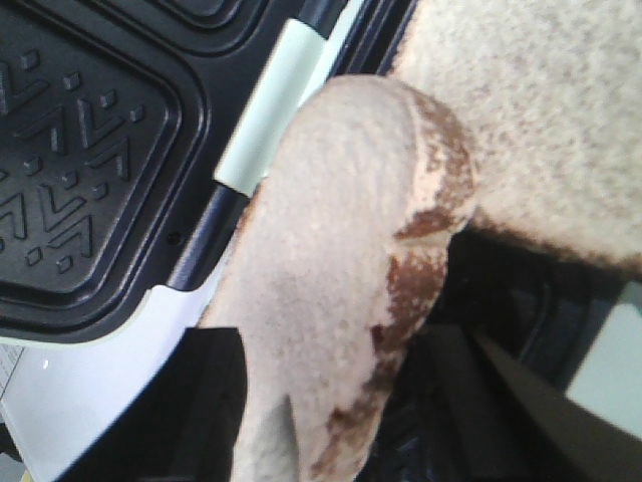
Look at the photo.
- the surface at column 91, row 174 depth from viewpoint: 0.188 meters.
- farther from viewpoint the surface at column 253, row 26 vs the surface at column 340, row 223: The surface at column 253, row 26.
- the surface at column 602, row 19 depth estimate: 0.140 meters.
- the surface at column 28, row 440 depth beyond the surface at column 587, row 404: 0.263 meters.
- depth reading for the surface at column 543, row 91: 0.145 meters.
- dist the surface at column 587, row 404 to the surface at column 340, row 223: 0.082 meters.
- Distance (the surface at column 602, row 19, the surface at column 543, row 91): 0.024 meters.
